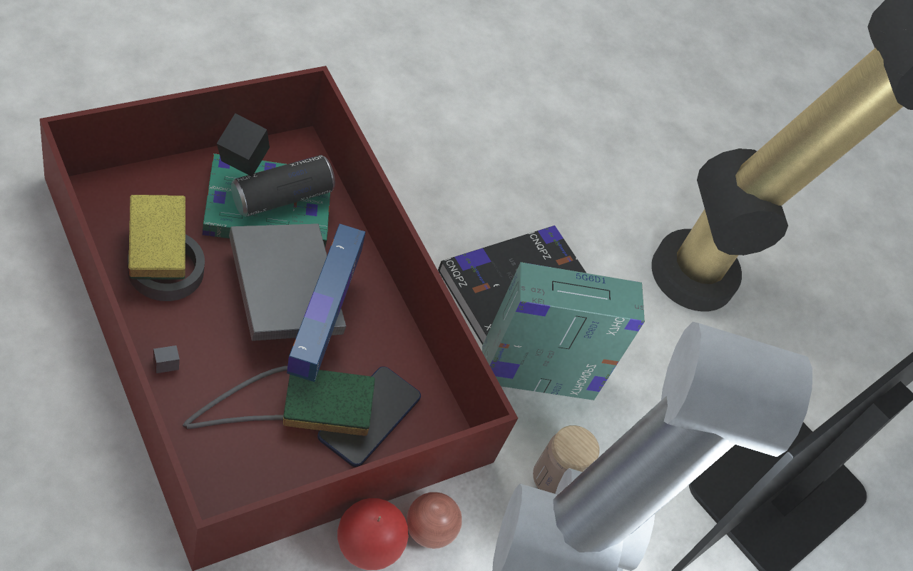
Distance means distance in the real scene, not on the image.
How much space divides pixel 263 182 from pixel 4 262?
34.7cm

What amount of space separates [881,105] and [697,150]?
0.51 m

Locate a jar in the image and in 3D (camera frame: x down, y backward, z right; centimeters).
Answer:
(565, 456), at (20.8, -143.8, 13.2)

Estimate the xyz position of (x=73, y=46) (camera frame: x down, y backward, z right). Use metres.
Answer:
(-0.355, -1.759, -0.570)

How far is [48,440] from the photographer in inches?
55.17

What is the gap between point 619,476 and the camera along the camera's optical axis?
3.460ft

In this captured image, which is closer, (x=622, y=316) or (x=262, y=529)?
(x=262, y=529)

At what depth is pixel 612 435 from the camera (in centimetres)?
158.2

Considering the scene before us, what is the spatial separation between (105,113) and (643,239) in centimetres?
79.7

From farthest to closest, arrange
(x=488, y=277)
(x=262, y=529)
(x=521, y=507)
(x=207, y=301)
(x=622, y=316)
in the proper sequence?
1. (x=488, y=277)
2. (x=207, y=301)
3. (x=622, y=316)
4. (x=262, y=529)
5. (x=521, y=507)

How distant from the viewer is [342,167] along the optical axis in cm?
170.6

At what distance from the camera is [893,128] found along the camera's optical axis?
207.6cm

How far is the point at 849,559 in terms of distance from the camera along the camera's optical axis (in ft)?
5.10

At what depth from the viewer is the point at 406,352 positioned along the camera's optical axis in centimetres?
158.1

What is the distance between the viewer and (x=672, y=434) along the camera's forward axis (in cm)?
102.7

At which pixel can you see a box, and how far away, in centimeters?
(563, 330), 147.3 centimeters

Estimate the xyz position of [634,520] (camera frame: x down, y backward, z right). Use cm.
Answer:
(21.2, -106.7, 16.0)

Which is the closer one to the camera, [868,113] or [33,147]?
[868,113]

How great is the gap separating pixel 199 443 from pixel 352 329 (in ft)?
0.86
